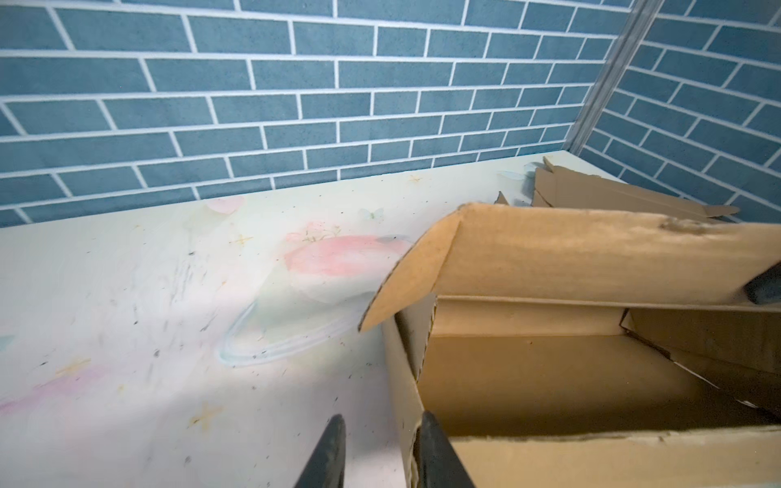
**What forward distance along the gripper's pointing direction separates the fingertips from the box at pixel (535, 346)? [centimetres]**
14.7 cm

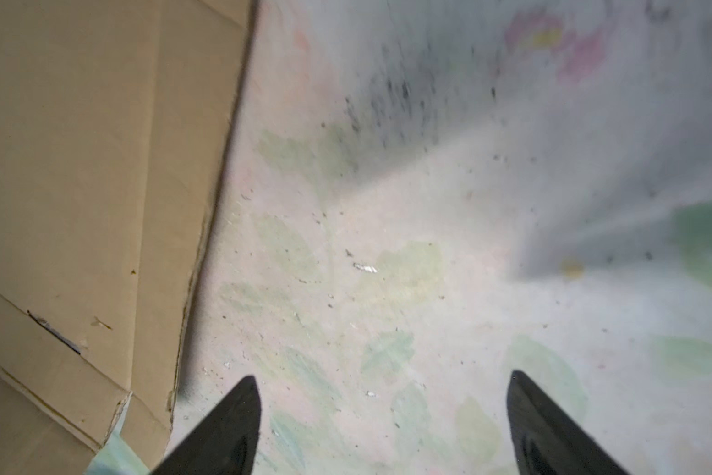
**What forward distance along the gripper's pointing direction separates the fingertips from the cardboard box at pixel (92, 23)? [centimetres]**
10.8 cm

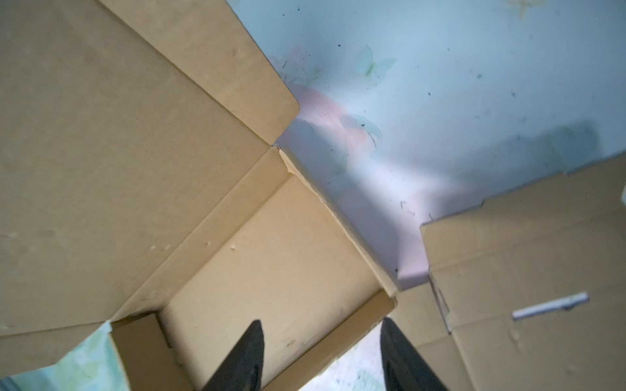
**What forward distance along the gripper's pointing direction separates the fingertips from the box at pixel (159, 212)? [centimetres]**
9.3 cm

